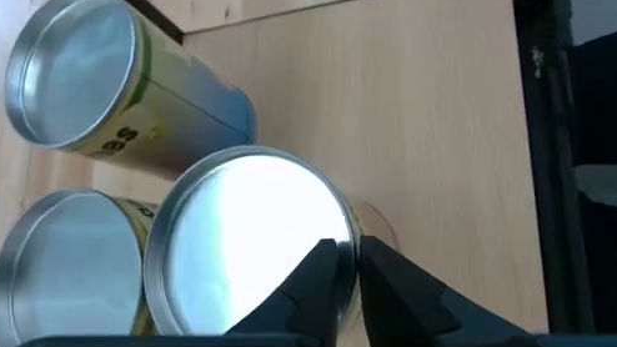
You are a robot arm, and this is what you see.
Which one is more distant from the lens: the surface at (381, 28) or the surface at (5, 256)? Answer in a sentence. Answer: The surface at (381, 28) is further.
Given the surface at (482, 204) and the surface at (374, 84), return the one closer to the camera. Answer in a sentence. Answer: The surface at (482, 204) is in front.
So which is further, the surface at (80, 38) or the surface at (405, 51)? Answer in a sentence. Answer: The surface at (405, 51) is more distant.
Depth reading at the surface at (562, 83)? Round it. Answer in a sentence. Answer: It's about 0.20 m away.
